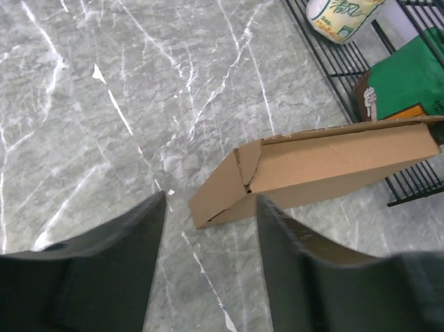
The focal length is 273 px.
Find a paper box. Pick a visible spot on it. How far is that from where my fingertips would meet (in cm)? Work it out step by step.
Where the fingertips would meet: pixel (210, 199), depth: about 14.9 cm
Paper box: pixel (333, 167), depth: about 18.9 cm
Ahead = object depth - fingertip depth = 18.9 - 14.9 = 4.0 cm
Right of the fingertips: about 8.4 cm
Down from the fingertips: about -1.8 cm
Total distance = sqrt(ahead^2 + right^2 + down^2) = sqrt(4.0^2 + 8.4^2 + (-1.8)^2) = 9.5 cm
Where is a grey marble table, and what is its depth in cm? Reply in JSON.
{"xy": [105, 104], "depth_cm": 29.7}
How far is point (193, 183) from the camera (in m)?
0.296
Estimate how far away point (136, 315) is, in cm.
10.2
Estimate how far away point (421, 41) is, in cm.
32.4
